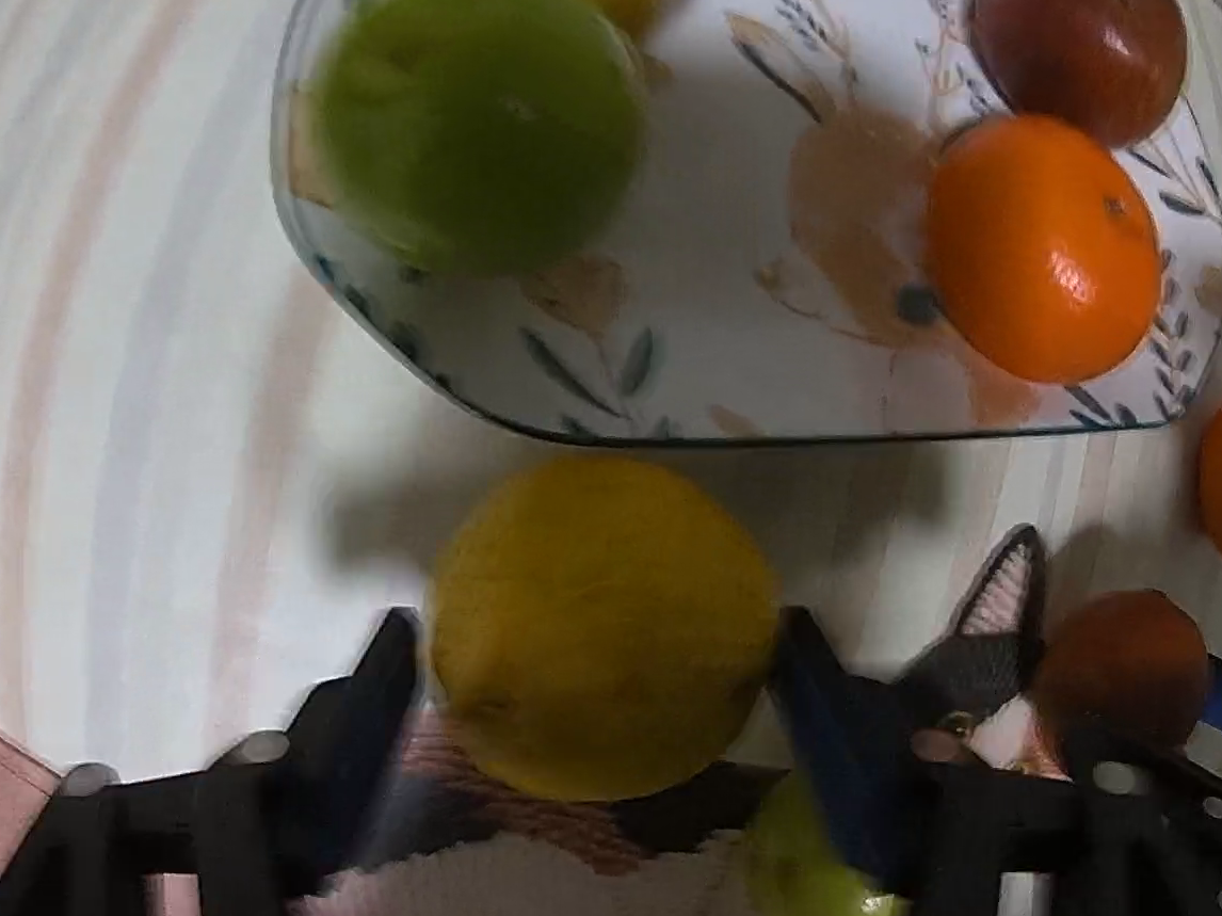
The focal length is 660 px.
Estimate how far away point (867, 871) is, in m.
0.064
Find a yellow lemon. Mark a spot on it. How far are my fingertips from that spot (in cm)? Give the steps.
Where the fingertips would meet: pixel (592, 615), depth ~ 13.1 cm
Yellow lemon: pixel (604, 628), depth ~ 8.8 cm
Forward = object depth - fingertip depth = 8.8 - 13.1 = -4.3 cm
Right of the fingertips ~ 0.2 cm
Down from the fingertips ~ -0.9 cm
Distance = sqrt(forward**2 + right**2 + down**2) = sqrt((-4.3)**2 + 0.2**2 + (-0.9)**2) = 4.4 cm
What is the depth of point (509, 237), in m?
0.094
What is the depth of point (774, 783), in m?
0.150
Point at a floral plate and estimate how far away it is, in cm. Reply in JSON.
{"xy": [697, 362], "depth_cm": 13.2}
